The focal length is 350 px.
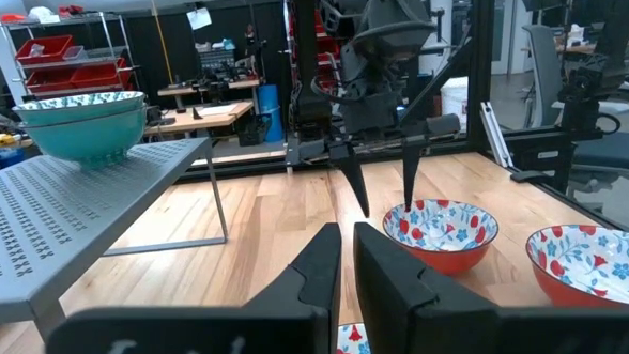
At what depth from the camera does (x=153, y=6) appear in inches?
181.68

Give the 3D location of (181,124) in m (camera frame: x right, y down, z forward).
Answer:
(-0.747, -0.293, 1.944)

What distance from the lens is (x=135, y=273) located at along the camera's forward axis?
45.3 centimetres

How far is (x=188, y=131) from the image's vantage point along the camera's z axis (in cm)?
198.6

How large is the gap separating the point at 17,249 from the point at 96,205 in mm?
61

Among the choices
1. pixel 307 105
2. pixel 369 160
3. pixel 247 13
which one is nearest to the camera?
pixel 307 105

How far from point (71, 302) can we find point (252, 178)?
0.409 m

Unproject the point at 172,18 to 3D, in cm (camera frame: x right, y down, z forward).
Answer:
(-191.9, -214.1, 469.0)

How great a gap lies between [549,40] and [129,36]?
4.904 metres

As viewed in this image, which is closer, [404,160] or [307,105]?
[404,160]

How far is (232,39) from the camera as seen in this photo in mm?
4703

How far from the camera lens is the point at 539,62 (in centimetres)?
174.4

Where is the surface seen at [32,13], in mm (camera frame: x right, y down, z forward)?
(-3661, -2124, 4503)

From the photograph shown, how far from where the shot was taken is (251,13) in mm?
4503

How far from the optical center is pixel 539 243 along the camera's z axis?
327mm

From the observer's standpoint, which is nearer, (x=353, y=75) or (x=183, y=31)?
(x=353, y=75)

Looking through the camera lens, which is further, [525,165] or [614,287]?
[525,165]

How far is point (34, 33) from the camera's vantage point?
470.9cm

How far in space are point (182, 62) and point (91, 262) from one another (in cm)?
518.1

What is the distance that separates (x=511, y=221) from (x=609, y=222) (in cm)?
11.4

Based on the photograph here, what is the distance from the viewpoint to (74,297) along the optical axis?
16.40 inches

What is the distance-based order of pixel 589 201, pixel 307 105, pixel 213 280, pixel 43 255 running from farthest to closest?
pixel 589 201
pixel 307 105
pixel 213 280
pixel 43 255

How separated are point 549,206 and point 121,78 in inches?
207.86
